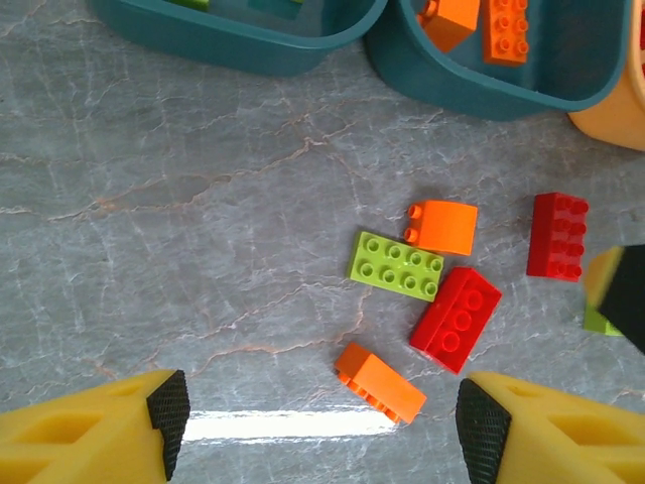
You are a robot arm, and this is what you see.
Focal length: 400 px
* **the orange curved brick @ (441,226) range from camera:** 252 mm
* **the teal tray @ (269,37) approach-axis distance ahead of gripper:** 129 mm
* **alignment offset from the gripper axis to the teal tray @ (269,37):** 25 mm to the left; 78 mm up
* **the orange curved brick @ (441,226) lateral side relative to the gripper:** right
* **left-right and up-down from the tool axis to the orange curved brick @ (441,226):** 75 mm to the right; 28 mm down
